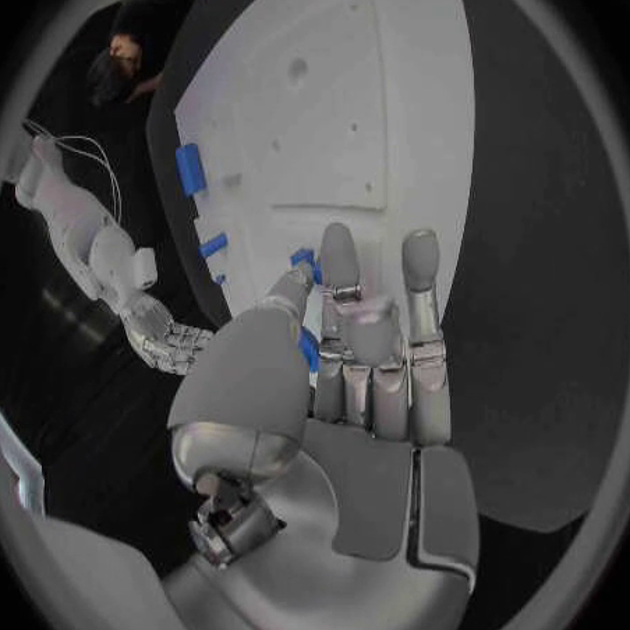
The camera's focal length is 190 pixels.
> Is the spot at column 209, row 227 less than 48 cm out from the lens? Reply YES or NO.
YES
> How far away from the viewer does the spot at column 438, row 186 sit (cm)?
Around 8.5 cm.
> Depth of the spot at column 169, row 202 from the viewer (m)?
Looks like 0.404 m.
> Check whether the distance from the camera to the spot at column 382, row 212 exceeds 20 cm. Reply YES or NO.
NO
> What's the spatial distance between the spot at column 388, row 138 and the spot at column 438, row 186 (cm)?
Straight line: 3.6 cm.
